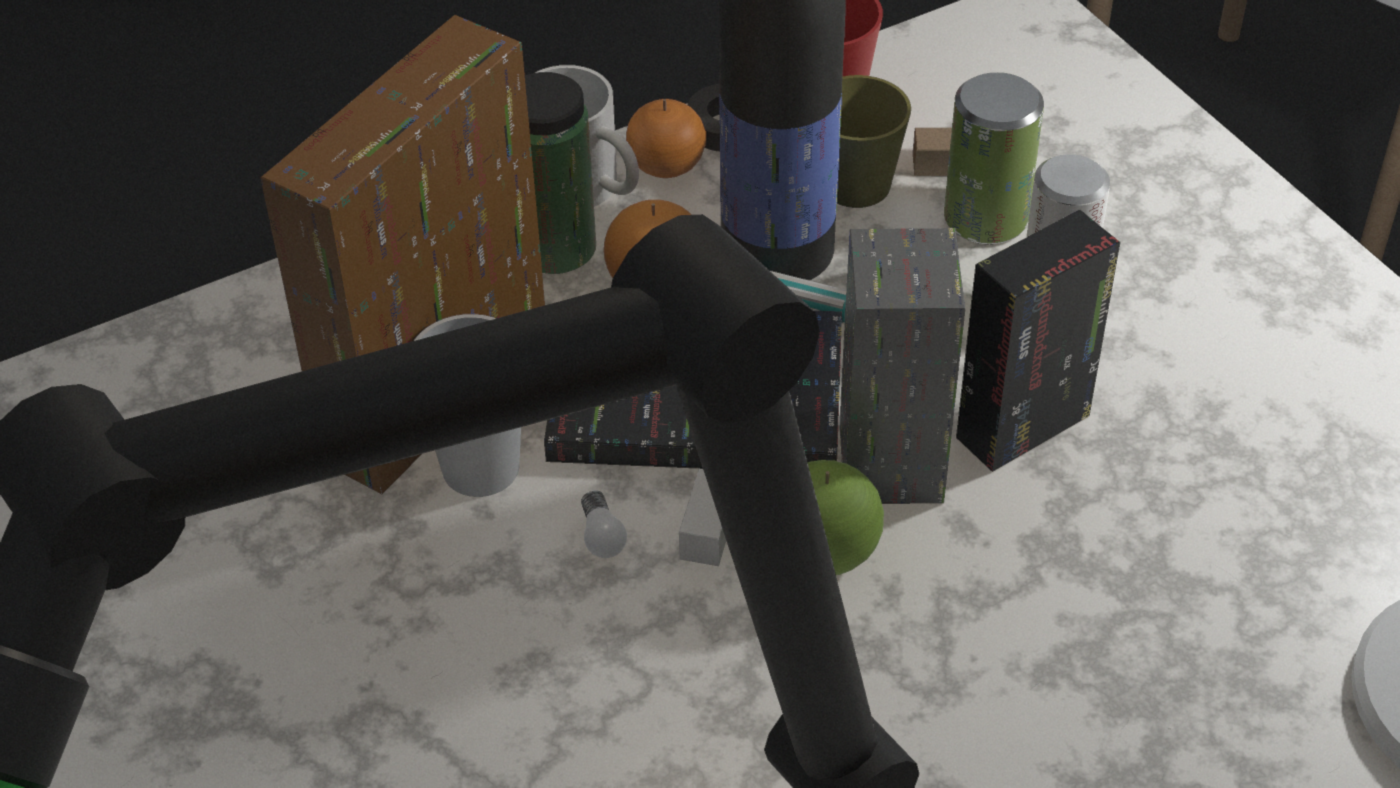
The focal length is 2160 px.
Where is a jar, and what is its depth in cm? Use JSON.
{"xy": [561, 171], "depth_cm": 156.8}
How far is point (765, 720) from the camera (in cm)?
136.7
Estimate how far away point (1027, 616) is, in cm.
142.0
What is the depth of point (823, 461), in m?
1.429
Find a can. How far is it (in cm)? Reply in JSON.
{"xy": [993, 157], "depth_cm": 159.6}
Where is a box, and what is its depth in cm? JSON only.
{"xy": [1035, 338], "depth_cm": 142.8}
